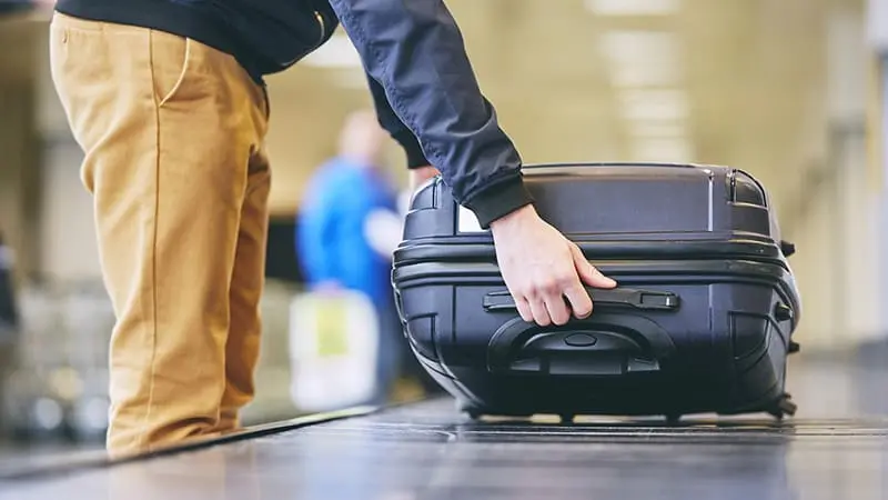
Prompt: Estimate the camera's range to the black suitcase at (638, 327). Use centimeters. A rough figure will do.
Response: It's roughly 229 cm from the lens.

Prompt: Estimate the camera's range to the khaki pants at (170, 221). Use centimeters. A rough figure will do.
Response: It's roughly 239 cm from the lens.

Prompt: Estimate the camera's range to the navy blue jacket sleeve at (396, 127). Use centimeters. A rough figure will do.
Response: It's roughly 280 cm from the lens.

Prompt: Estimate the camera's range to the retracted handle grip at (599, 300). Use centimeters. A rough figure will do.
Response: It's roughly 228 cm from the lens.

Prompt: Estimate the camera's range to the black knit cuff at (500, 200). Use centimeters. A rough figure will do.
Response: It's roughly 225 cm from the lens.

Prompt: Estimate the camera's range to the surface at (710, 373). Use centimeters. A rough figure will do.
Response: It's roughly 233 cm from the lens.

